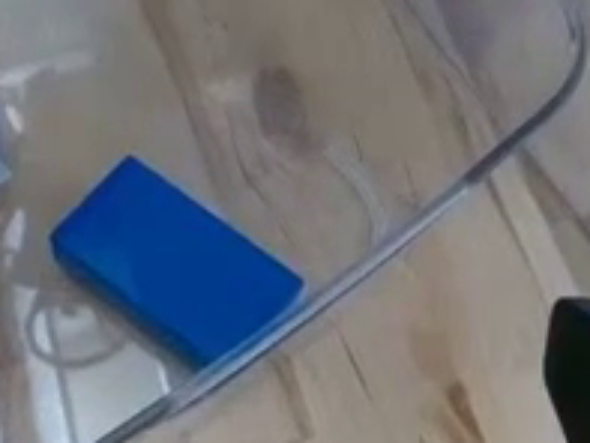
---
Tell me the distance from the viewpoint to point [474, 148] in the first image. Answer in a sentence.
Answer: Seen from the camera, point [474, 148] in the first image lies at a depth of 12.4 in.
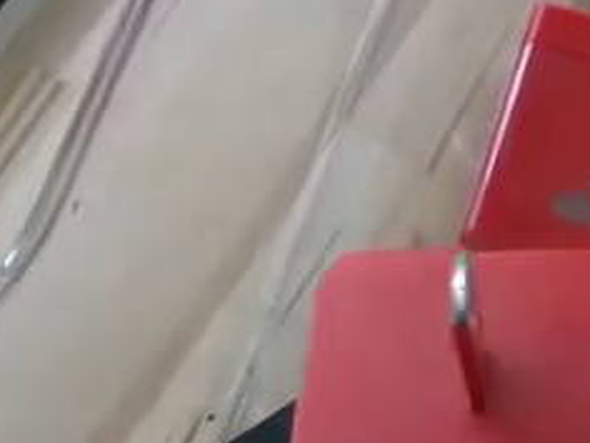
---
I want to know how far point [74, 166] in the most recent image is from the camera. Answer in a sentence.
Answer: Point [74, 166] in the most recent image appears at a camera distance of 8.6 in.
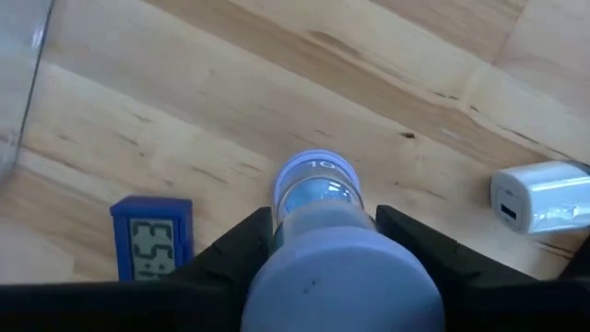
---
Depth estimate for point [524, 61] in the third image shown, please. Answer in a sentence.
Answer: Relative to the camera, point [524, 61] in the third image shown sits at a depth of 5.6 in.
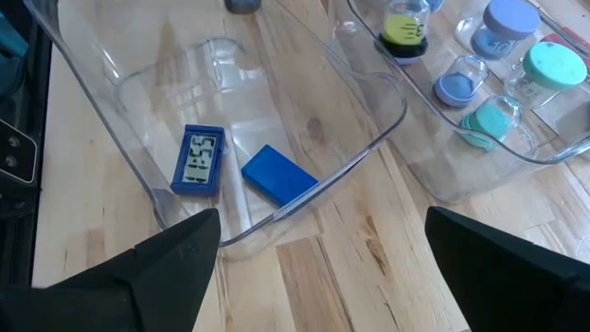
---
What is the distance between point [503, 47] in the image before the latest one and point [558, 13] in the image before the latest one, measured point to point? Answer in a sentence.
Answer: Measured in 3D, the distance from point [503, 47] in the image before the latest one to point [558, 13] in the image before the latest one is 1.1 in.
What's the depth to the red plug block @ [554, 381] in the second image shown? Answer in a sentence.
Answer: The camera sees the red plug block @ [554, 381] in the second image shown at a depth of 2.8 in.
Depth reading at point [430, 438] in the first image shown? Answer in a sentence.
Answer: The estimated depth of point [430, 438] in the first image shown from the camera is 10.7 in.
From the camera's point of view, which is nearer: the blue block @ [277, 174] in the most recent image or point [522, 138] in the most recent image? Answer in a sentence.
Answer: Measured from the camera, the closer of the blue block @ [277, 174] in the most recent image and point [522, 138] in the most recent image is the blue block @ [277, 174] in the most recent image.
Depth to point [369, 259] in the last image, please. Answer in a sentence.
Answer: Seen from the camera, point [369, 259] in the last image lies at a depth of 9.9 in.
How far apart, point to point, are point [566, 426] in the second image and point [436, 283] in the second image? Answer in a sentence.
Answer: Point [566, 426] in the second image and point [436, 283] in the second image sit about 0.7 in from each other.
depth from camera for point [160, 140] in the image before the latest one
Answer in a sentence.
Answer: From the lens, point [160, 140] in the image before the latest one is about 5.9 in away.
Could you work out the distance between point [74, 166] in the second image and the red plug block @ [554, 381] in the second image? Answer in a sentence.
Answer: Point [74, 166] in the second image and the red plug block @ [554, 381] in the second image sit about 6.6 in from each other.
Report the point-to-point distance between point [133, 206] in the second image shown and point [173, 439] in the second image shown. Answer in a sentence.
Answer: Point [133, 206] in the second image shown and point [173, 439] in the second image shown are 2.3 in apart.
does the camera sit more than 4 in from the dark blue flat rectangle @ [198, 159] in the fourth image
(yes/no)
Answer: yes
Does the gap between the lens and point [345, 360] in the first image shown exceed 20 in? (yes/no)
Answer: no
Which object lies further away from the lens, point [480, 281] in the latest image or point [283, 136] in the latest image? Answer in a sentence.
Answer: Of the pair point [480, 281] in the latest image and point [283, 136] in the latest image, the one farther out is point [283, 136] in the latest image.
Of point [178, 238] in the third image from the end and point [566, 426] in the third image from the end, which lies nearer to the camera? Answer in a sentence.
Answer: Between point [178, 238] in the third image from the end and point [566, 426] in the third image from the end, the one more in the foreground is point [566, 426] in the third image from the end.
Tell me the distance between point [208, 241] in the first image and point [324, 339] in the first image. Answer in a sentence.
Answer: A straight line from point [208, 241] in the first image to point [324, 339] in the first image would be 1.7 in long.
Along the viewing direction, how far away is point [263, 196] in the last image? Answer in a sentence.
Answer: The estimated depth of point [263, 196] in the last image from the camera is 10.6 in.
